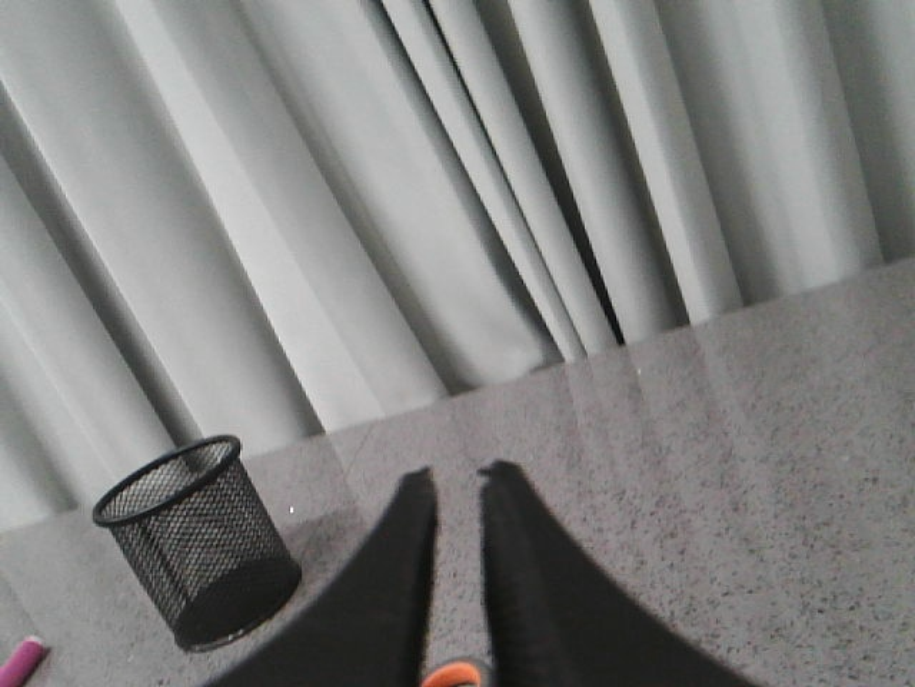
In the gripper frame, the vertical correction needed to align with the bin seen at (193, 544) is 18.0cm down.
Ignoring sideways offset, the bin seen at (193, 544) is ahead of the fingertips along the gripper's axis by 23.0cm.
